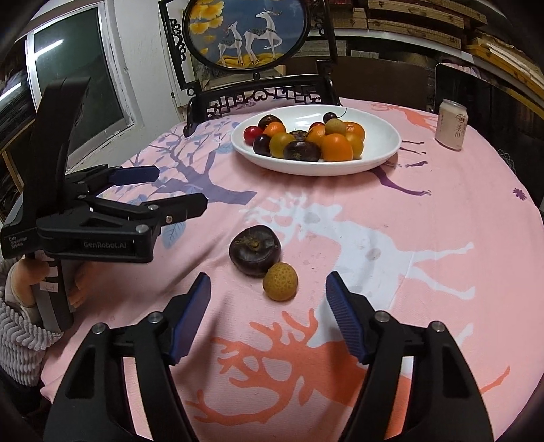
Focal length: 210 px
Distance of pixel (429, 126) from the lens, in cm? Just the number.

34.2

Which one is more distant from the lens: pixel (292, 305) or pixel (234, 167)?

pixel (234, 167)

what depth is pixel (216, 396) at
Answer in cm. Just the number.

9.3

What is the depth value of pixel (174, 210), in cm? Just the number.

12.7

Say how far pixel (174, 210) is from pixel (292, 305). Answer in cm. Just the number.

10.2

Pick the farther one: pixel (289, 192) or pixel (318, 382).

pixel (289, 192)

Determine the distance from pixel (234, 167) to pixel (289, 192). Answer in cm. Just the number.

10.3

Could you tell me how far apart pixel (216, 396) and pixel (318, 382) really are, in cm? Just the number.

6.3

